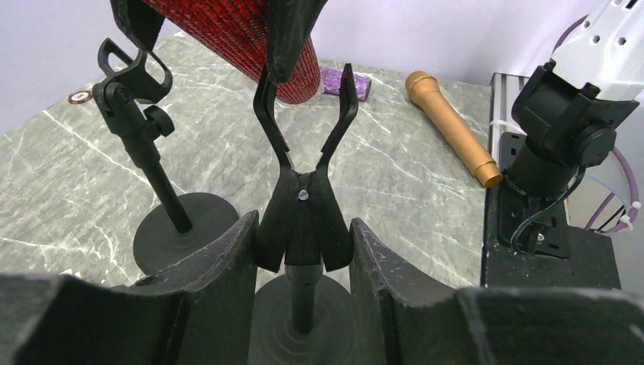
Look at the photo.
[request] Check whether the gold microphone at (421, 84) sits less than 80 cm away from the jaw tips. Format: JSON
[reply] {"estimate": true}
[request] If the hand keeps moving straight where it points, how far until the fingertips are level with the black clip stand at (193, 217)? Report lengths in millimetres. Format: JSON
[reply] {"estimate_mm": 122}
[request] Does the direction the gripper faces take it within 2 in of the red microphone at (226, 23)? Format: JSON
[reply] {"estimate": false}
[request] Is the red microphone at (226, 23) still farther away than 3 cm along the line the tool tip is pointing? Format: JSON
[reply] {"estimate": false}
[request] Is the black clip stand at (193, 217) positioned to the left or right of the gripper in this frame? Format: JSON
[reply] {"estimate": "left"}
